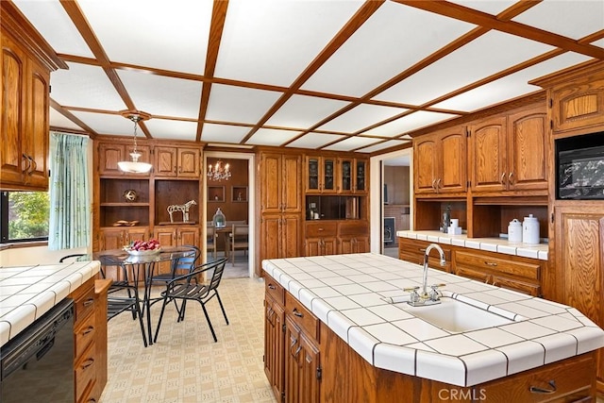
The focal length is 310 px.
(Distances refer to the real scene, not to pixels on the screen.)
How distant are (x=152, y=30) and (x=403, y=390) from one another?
2.03 meters

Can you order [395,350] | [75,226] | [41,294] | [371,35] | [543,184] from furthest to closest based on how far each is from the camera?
[75,226] > [543,184] > [371,35] > [41,294] > [395,350]

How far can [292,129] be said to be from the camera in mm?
4039

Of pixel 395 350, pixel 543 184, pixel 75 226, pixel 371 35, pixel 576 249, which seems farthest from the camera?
pixel 75 226

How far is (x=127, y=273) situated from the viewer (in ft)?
15.2

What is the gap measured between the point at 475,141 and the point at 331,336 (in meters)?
2.93

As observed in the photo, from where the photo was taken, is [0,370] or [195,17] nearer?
[0,370]

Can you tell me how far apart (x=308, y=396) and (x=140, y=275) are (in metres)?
4.10

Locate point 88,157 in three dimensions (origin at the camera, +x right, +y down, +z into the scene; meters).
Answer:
(-2.94, -0.61, 4.29)

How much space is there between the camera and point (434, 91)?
2.63 metres

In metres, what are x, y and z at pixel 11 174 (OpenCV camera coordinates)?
(-1.49, -0.14, 1.60)

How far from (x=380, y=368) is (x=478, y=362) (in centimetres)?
27

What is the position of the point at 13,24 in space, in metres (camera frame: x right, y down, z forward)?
(-1.44, -0.89, 1.56)

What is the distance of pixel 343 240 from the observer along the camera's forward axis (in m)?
5.74

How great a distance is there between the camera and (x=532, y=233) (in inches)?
115

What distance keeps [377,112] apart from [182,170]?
122 inches

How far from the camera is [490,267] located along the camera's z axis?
2.84 metres

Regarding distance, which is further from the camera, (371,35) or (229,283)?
(229,283)

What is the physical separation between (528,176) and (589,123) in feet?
2.41

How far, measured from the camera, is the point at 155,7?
1.50 metres

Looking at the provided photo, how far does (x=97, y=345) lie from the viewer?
1.90 metres

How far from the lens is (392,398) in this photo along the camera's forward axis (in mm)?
958

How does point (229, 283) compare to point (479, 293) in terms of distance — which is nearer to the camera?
point (479, 293)
